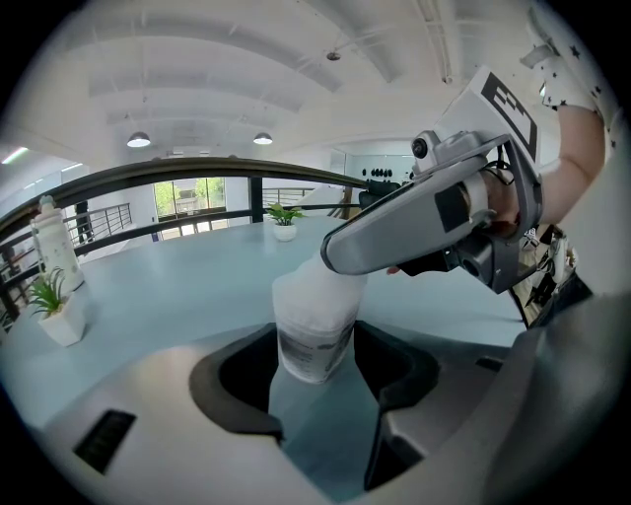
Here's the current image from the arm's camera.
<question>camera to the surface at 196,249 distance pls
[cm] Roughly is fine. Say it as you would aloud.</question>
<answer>thirty-one centimetres</answer>
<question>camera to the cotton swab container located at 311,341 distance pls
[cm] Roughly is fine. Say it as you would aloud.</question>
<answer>seven centimetres</answer>
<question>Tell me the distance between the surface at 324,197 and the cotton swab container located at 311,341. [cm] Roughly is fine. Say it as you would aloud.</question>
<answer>two hundred eighty centimetres</answer>
